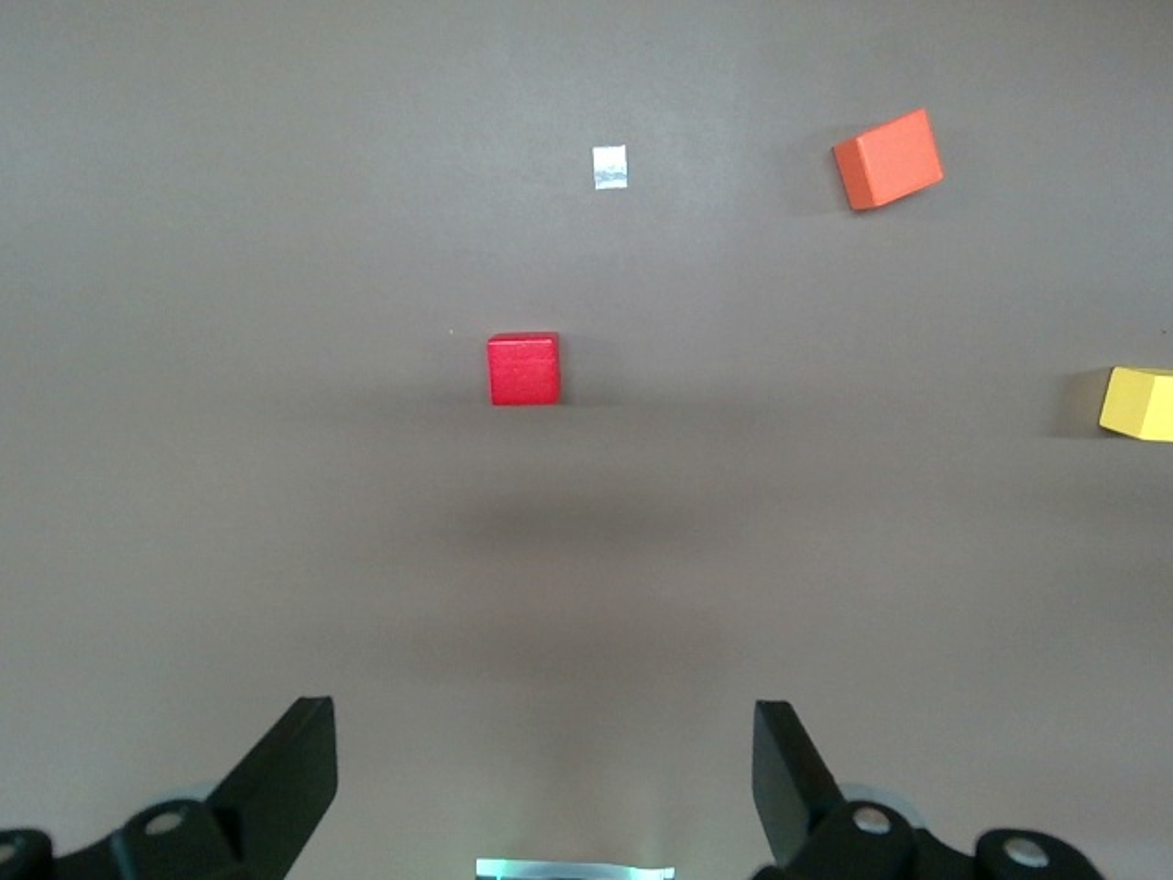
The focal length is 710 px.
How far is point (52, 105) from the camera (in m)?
0.518
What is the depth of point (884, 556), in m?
0.608
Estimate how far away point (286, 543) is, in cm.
60.6
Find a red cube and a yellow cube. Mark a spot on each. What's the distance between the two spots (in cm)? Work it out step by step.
Red cube: at (523, 371), depth ~ 51.8 cm
Yellow cube: at (1135, 402), depth ~ 54.4 cm
Offset in the image plane ~ 47.0 cm
Depth offset = 54.4 - 51.8 = 2.6 cm
Straight-line distance = sqrt(offset in the image plane**2 + depth offset**2) = sqrt(47.0**2 + 2.6**2) = 47.1 cm
